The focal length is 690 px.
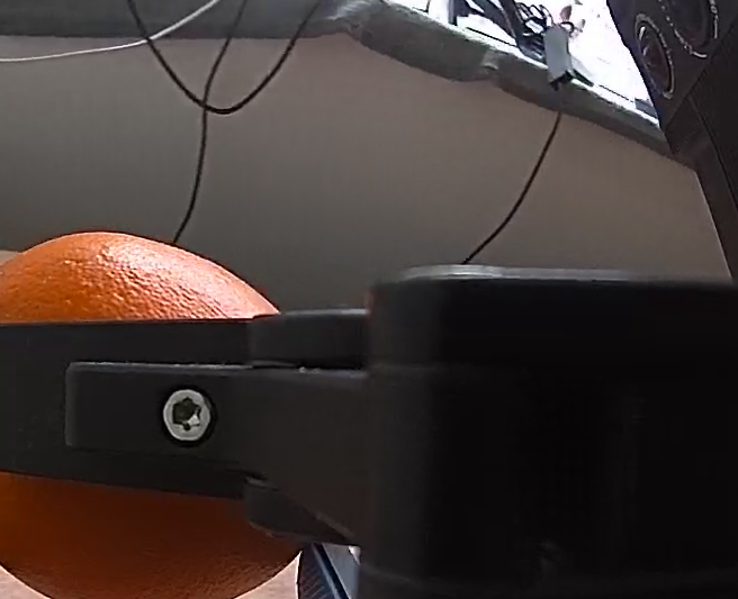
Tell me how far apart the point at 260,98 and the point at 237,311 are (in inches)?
16.18

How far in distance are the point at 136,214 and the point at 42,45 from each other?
0.487 feet

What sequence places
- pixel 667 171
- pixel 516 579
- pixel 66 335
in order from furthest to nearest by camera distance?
pixel 667 171 > pixel 66 335 > pixel 516 579

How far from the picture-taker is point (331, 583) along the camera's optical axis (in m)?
0.10

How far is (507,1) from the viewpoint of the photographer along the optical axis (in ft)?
1.93

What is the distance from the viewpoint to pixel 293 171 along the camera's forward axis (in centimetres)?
51.7

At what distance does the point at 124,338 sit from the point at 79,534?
36 millimetres

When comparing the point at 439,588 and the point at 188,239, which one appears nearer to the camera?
the point at 439,588

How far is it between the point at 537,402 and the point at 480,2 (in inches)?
33.93

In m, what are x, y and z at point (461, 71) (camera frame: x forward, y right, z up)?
(0.520, 0.080, 0.175)

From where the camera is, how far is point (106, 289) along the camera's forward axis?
98 mm

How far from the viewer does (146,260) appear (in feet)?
0.35

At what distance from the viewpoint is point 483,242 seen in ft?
1.79

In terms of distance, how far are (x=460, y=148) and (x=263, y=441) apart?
20.07 inches

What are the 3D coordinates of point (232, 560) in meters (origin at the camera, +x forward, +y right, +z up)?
(0.097, -0.019, -0.039)

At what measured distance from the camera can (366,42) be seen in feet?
1.62

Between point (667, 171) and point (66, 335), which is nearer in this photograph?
point (66, 335)

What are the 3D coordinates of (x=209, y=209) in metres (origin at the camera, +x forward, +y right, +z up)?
(0.513, -0.119, 0.069)

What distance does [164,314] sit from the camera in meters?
0.10

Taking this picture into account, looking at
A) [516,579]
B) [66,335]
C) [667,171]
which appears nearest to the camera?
[516,579]

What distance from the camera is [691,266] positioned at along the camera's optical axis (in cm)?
65.2

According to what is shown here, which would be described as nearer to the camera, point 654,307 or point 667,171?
point 654,307
